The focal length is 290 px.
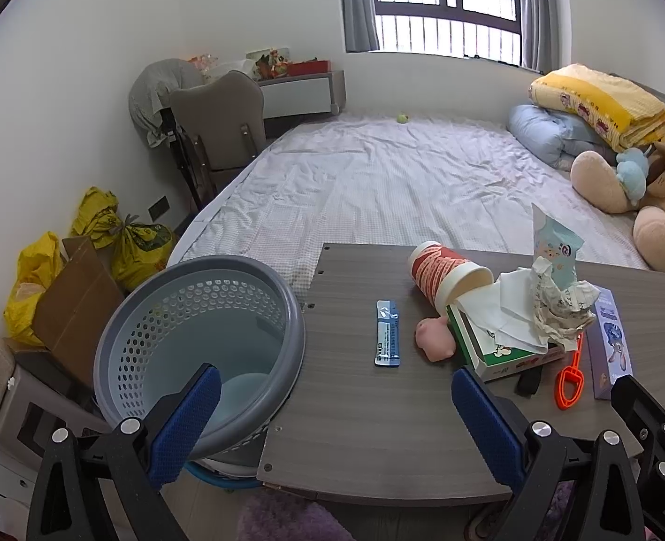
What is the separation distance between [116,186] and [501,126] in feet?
6.99

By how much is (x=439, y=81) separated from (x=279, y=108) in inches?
37.38

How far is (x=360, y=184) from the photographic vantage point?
0.76 meters

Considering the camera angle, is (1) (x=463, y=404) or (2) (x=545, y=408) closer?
(1) (x=463, y=404)

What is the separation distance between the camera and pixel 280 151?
1.03m

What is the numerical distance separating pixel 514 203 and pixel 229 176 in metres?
1.24

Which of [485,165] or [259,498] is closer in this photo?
[259,498]

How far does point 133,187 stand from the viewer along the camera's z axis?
1.22 metres

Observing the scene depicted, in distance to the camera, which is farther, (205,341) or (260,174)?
(260,174)

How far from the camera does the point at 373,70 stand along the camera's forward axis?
1.41m

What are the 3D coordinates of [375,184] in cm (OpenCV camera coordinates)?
(11.5, -23.5, 75.3)

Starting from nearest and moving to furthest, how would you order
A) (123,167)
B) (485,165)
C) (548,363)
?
1. (548,363)
2. (485,165)
3. (123,167)

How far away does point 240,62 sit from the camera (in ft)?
3.42

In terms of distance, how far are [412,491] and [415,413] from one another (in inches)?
2.80

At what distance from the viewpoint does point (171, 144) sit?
1.22 metres

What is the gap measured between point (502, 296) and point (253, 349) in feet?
1.26

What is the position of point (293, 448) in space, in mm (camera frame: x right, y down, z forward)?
(-34, 149, 208)

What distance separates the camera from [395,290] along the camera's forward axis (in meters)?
0.33

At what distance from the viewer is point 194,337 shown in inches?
16.48

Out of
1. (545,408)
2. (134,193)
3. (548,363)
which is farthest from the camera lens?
(134,193)

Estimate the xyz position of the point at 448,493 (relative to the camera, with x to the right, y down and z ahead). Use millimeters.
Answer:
(91, 173, 162)

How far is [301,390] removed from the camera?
9.85 inches

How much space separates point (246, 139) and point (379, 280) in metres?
1.11
